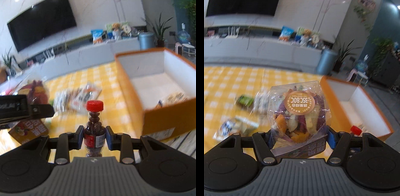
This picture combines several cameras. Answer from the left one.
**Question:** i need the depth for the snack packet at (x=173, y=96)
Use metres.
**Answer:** 0.27 metres

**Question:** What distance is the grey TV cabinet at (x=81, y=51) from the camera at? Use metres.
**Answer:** 1.59 metres

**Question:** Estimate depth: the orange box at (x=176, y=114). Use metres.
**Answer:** 0.16 metres

